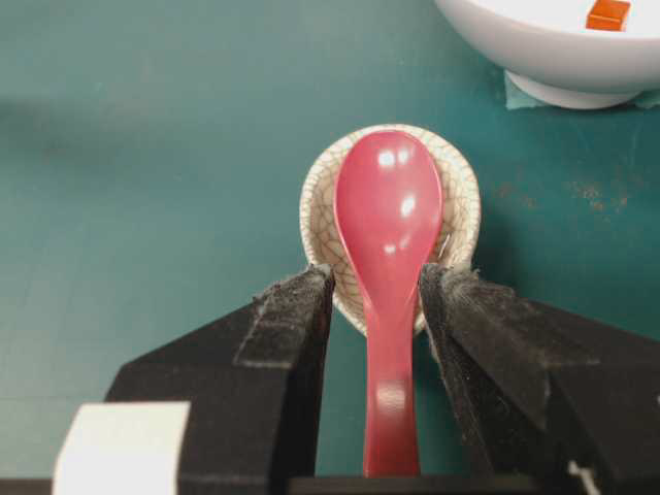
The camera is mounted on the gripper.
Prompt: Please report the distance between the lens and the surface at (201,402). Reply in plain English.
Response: The depth of the surface at (201,402) is 8.0 cm.

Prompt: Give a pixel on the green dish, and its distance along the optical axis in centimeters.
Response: I can't tell, because I don't see any green dish.

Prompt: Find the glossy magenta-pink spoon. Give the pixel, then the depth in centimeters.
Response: (386,249), 22.2 cm

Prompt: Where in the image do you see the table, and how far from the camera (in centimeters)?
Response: (155,155), 29.2 cm

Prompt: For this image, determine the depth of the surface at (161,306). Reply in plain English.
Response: The depth of the surface at (161,306) is 24.6 cm.

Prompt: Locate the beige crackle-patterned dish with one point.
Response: (319,221)

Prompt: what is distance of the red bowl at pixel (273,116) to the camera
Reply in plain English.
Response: I don't see the red bowl anywhere in the frame.

